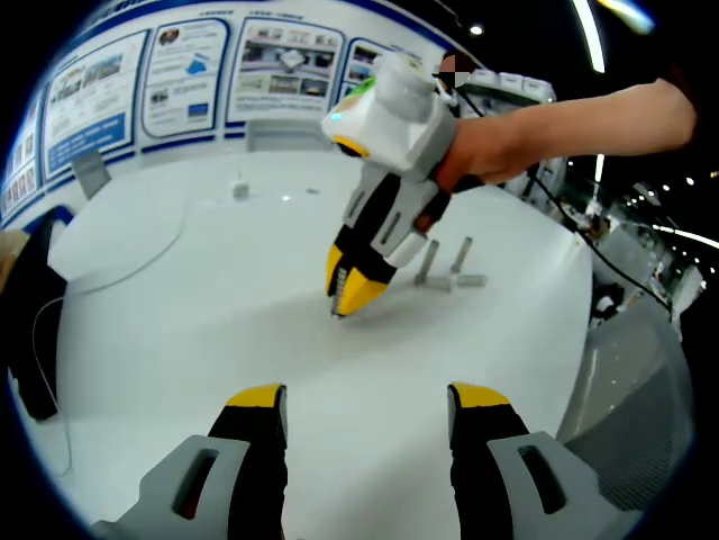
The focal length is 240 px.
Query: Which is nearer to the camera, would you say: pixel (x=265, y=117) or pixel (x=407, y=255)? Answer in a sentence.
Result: Comparing pixel (x=265, y=117) and pixel (x=407, y=255), the smaller distance from the camera belongs to pixel (x=407, y=255).
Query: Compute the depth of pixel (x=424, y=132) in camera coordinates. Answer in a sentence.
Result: Relative to the camera, pixel (x=424, y=132) sits at a depth of 123 millimeters.
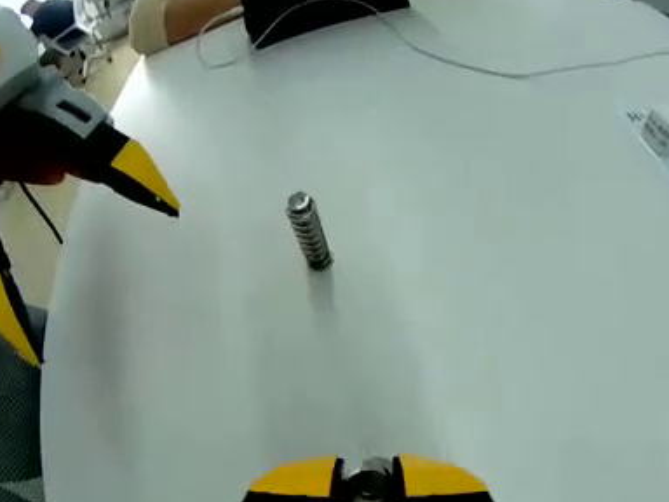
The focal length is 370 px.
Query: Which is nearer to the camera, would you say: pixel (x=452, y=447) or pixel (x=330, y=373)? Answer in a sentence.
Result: Comparing pixel (x=452, y=447) and pixel (x=330, y=373), the smaller distance from the camera belongs to pixel (x=452, y=447).
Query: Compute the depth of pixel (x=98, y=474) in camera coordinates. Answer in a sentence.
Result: Relative to the camera, pixel (x=98, y=474) sits at a depth of 170 millimeters.
